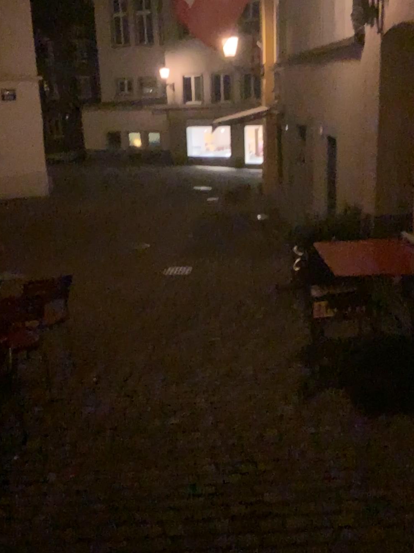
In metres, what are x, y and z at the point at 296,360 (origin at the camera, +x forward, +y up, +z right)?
(4.96, -0.62, 0.67)

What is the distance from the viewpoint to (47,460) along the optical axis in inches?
142

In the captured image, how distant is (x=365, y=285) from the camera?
456 cm

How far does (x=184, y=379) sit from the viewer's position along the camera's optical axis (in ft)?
15.4

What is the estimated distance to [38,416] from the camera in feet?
13.7

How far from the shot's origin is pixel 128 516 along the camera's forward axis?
2.99 meters

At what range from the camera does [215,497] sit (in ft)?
10.2

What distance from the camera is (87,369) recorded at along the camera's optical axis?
4.92 metres

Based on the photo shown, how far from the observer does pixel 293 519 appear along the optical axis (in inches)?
114

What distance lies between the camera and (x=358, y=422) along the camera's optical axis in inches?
153

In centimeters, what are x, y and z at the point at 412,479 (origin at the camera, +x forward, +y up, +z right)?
(317, -96, 97)

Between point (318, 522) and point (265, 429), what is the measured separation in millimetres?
1047

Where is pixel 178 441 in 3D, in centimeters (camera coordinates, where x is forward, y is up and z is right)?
(377, -92, -16)
